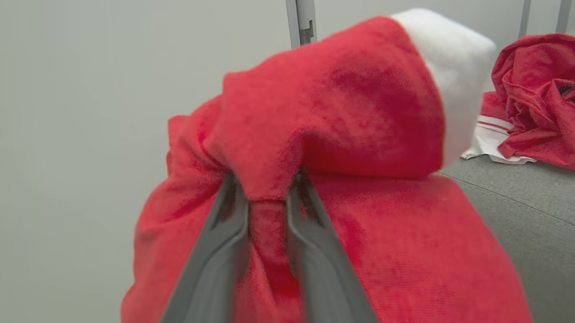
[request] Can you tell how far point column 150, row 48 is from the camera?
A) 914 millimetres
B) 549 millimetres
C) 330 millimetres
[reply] B
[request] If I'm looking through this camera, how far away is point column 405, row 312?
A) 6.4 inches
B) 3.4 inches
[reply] B
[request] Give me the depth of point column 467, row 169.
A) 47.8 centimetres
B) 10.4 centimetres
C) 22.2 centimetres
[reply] A
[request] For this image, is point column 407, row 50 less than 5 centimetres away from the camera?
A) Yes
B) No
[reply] B
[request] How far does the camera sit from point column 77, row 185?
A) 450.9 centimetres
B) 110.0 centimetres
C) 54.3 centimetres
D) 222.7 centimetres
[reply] C
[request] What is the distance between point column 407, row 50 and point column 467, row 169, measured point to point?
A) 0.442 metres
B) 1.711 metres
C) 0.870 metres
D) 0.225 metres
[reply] A
